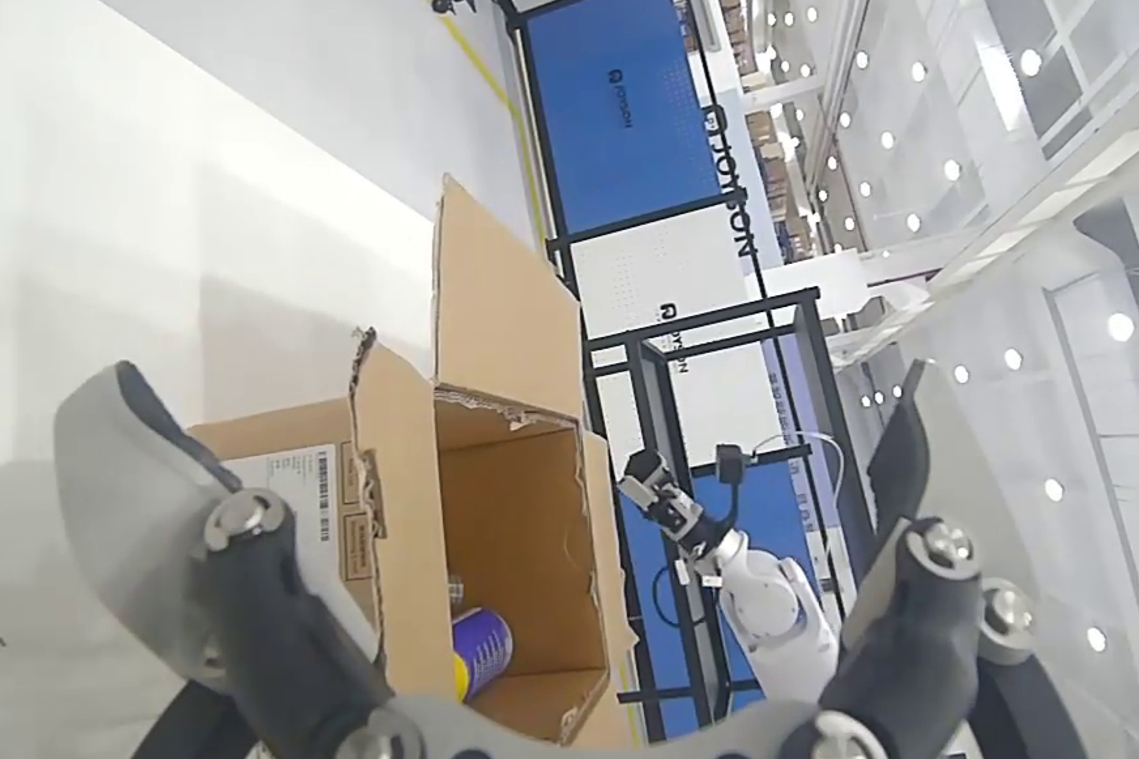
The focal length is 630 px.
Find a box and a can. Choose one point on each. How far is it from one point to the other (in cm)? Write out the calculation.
Box: at (476, 472), depth: about 61.6 cm
Can: at (481, 639), depth: about 51.1 cm
Difference in the image plane: about 12.0 cm
Depth difference = 61.6 - 51.1 = 10.5 cm
Total distance = sqrt(difference in the image plane^2 + depth difference^2) = sqrt(12.0^2 + 10.5^2) = 15.9 cm
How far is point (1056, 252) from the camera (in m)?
5.349
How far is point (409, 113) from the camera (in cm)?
227.8
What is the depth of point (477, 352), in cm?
38.4
